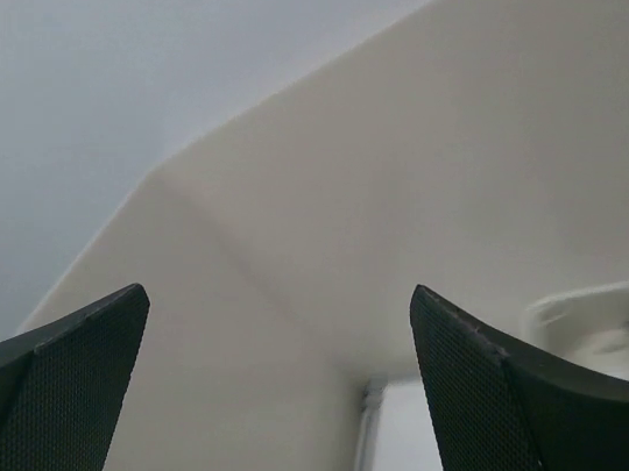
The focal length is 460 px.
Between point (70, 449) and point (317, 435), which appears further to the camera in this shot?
point (317, 435)

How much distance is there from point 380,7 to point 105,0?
11.75 inches

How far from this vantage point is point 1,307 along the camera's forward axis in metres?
0.974

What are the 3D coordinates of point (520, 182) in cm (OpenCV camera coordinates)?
(21.8, -5.7, 49.4)

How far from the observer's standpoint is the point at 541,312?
368 mm

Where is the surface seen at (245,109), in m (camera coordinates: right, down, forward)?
(-0.080, -0.145, 0.528)

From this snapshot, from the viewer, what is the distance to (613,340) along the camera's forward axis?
0.345 m

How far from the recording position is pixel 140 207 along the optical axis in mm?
592

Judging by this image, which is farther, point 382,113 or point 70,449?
point 382,113

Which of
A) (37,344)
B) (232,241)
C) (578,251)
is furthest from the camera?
(232,241)

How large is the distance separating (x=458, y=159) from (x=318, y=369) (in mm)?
469

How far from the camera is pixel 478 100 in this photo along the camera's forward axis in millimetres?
444

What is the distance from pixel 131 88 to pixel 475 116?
0.402 metres

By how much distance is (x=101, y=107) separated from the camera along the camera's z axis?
0.582 meters

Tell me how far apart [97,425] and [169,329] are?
0.490 meters

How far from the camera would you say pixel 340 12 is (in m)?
0.445

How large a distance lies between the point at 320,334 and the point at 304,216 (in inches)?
10.62

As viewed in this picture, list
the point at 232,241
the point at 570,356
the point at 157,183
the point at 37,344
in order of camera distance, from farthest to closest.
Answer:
the point at 232,241
the point at 157,183
the point at 570,356
the point at 37,344

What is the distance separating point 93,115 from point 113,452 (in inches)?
16.44

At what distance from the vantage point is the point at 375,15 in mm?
438

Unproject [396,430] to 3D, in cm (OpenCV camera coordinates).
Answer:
(13.5, 32.3, 75.5)

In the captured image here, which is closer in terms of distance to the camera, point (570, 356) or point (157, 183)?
point (570, 356)

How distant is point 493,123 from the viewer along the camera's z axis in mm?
456
